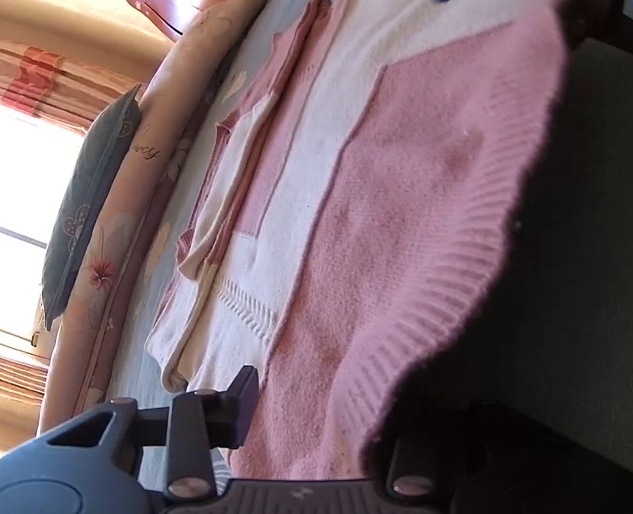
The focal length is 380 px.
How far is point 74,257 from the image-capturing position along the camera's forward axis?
900 millimetres

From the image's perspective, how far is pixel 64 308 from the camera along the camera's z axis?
0.91 meters

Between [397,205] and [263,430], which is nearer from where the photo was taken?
[397,205]

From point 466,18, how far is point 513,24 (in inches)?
2.01

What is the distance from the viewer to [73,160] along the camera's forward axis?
2.14m

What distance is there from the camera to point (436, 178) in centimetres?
16.4

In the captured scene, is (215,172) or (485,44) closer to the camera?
(485,44)

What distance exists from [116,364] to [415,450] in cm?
97.1

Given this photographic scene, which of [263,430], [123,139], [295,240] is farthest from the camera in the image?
[123,139]

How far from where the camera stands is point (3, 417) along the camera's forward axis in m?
1.85

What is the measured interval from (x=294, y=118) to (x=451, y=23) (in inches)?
7.13

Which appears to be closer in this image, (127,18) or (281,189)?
(281,189)

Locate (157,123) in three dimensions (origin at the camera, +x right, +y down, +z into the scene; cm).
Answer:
(-41.0, -35.6, 89.2)

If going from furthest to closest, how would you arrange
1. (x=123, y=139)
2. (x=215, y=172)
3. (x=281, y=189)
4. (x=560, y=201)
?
(x=123, y=139)
(x=215, y=172)
(x=281, y=189)
(x=560, y=201)

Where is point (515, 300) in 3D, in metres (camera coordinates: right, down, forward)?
(0.070, 0.014, 0.121)

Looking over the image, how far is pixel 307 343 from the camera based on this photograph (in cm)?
21.1

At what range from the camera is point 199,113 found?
0.97 m

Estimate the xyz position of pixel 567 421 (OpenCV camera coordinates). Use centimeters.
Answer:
(7.9, 4.9, 9.1)

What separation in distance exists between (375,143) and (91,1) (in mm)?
2231

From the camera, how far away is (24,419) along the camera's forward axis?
1.94m

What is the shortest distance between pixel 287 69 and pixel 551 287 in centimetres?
37.8

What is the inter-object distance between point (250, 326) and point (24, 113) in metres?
2.52

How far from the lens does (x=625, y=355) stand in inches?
3.25
